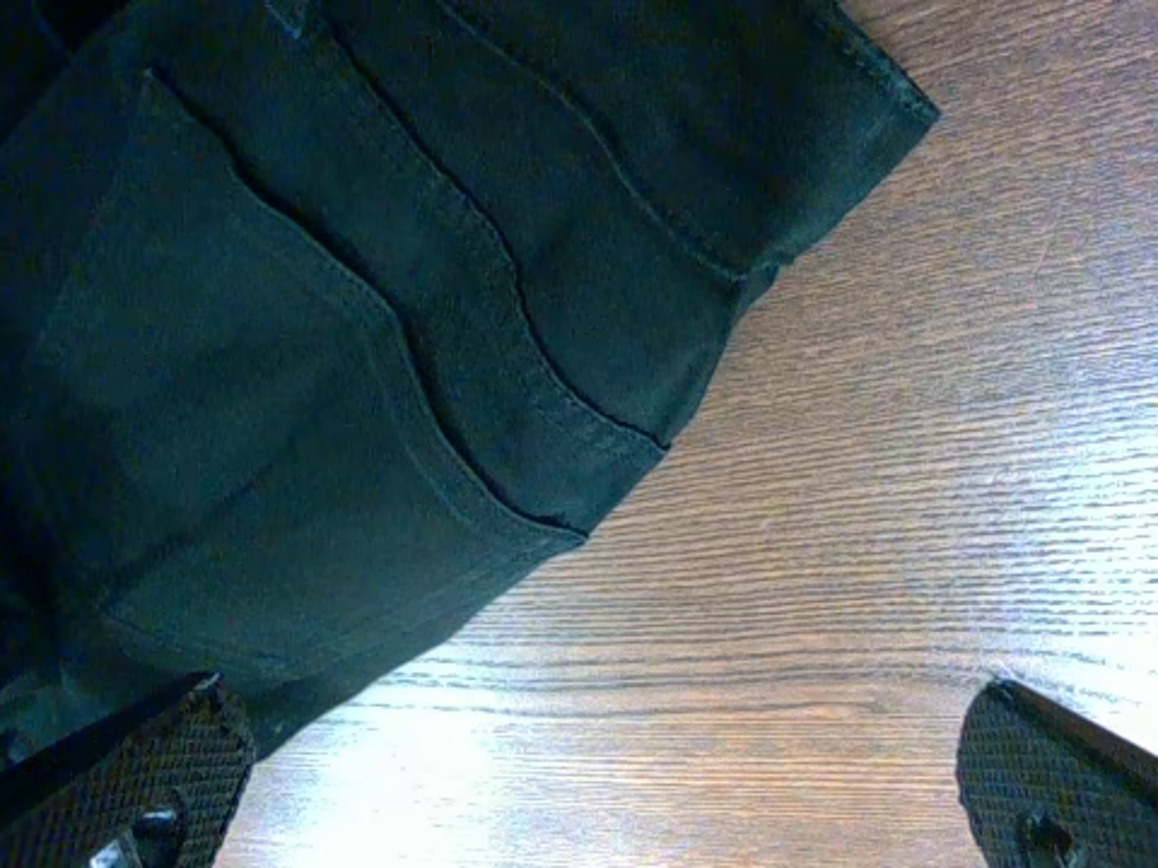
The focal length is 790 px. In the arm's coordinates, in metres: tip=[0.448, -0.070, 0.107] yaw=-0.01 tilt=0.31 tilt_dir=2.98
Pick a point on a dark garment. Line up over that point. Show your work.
Dark garment: at (346, 261)
Going straight down, the gripper lands at: (744, 406)
Offset right in the picture ~ -0.095 m
Offset up in the picture ~ 0.034 m
Picture right, in the arm's axes = (cos(yaw), sin(yaw)) = (cos(-0.01), sin(-0.01)) = (1.000, -0.010)
Picture up, in the arm's axes = (-sin(yaw), cos(yaw)) = (0.010, 1.000)
Move = offset right * picture right + offset up * picture up = -0.095 * (1.000, -0.010) + 0.034 * (0.010, 1.000) = (-0.095, 0.035) m
New position = tip + move = (0.448, -0.070) + (-0.095, 0.035) = (0.353, -0.035) m
Length of the move = sqrt((-0.095)**2 + 0.035**2) = 0.101 m
Already lined up (within 0.02 m)? 0.101 >= 0.02, so no
